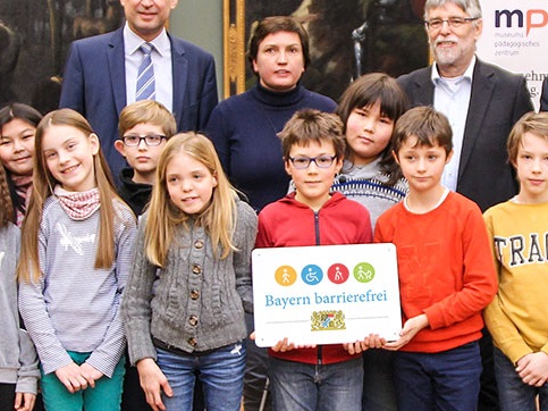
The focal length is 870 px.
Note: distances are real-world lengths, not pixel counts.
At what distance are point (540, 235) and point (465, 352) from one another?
52cm

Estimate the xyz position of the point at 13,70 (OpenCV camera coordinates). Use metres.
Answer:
(-2.22, -1.14, 7.42)

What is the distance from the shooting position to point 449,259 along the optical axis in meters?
3.14

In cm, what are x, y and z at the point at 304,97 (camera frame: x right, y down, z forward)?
(14, -48, 381)

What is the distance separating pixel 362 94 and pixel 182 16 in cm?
471

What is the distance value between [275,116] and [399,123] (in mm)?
706

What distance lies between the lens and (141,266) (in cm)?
314

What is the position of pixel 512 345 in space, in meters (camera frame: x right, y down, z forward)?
(0.88, 0.52, 3.20)

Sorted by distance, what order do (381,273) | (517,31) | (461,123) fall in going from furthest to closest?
(517,31) > (461,123) > (381,273)

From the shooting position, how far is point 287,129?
127 inches

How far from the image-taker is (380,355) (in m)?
3.34

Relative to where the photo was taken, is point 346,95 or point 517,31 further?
point 517,31

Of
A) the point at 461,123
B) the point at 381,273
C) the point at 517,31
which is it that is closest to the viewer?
the point at 381,273

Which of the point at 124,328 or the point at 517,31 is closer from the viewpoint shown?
the point at 124,328

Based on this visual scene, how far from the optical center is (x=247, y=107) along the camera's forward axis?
3.78 meters

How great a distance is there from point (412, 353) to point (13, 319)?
58.0 inches

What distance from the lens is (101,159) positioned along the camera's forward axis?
340cm

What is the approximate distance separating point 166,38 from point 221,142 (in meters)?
0.71

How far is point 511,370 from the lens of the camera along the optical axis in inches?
129

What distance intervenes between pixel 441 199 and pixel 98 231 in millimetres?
1280

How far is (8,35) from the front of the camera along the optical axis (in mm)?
7367

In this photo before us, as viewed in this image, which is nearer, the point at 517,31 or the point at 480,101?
the point at 480,101

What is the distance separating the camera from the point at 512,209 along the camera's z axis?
3.30 meters
